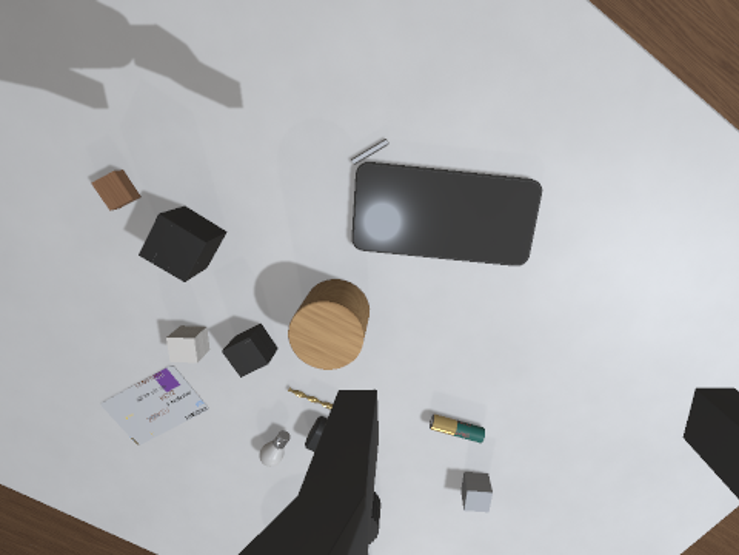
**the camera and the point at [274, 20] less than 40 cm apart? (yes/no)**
Yes

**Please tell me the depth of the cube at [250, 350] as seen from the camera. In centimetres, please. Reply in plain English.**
Relative to the camera, the cube at [250, 350] sits at a depth of 35 cm.

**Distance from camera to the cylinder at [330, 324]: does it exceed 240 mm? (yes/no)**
Yes

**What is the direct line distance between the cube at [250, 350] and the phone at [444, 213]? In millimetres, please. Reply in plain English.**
As the crow flies, the cube at [250, 350] to the phone at [444, 213] is 191 mm.

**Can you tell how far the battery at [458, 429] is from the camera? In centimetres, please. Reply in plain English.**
The estimated depth of the battery at [458, 429] from the camera is 37 cm.

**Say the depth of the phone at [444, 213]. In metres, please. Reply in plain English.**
Measured from the camera, the phone at [444, 213] is 0.32 m away.

